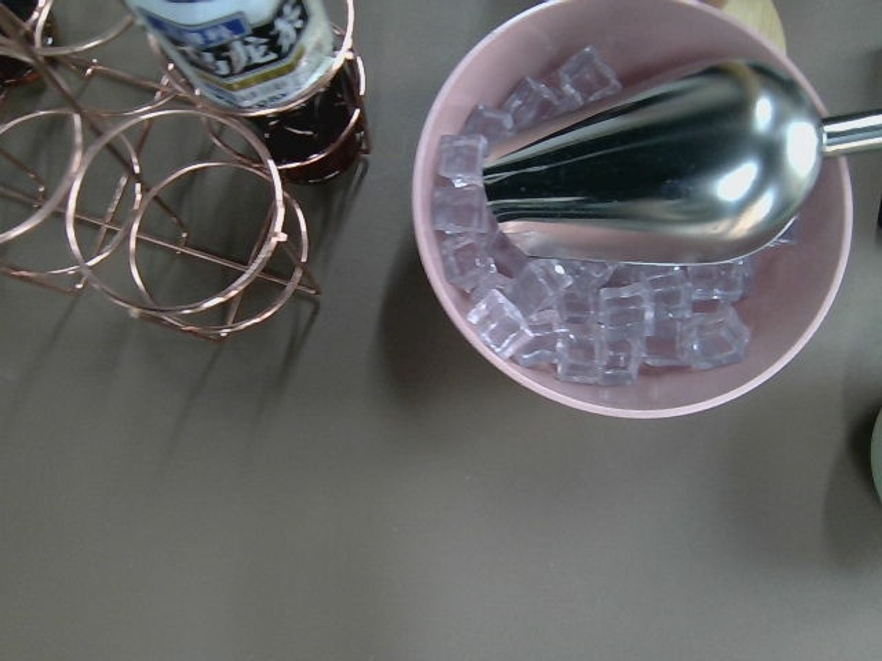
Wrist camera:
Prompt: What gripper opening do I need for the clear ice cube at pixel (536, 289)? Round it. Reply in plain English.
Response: Roughly 3 cm.

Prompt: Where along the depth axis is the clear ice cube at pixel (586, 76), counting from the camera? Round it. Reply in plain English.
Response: Depth: 33 cm.

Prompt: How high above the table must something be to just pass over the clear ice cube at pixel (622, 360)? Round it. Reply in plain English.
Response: It reaches 6 cm.

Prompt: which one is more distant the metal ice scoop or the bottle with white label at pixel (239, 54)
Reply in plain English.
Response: The farther one is the metal ice scoop.

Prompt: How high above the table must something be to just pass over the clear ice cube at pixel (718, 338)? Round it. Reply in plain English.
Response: Its top is 7 cm up.

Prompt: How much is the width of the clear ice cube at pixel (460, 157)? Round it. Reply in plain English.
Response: It's about 2 cm across.

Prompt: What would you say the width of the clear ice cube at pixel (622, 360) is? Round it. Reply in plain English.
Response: Close to 2 cm.

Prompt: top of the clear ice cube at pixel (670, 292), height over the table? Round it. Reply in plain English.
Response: It reaches 6 cm.

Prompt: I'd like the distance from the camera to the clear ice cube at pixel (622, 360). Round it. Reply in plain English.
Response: 32 cm or so.

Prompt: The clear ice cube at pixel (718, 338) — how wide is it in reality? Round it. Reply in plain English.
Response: That'd be about 3 cm.

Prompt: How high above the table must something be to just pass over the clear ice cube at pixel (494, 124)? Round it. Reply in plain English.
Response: Its top is 7 cm up.

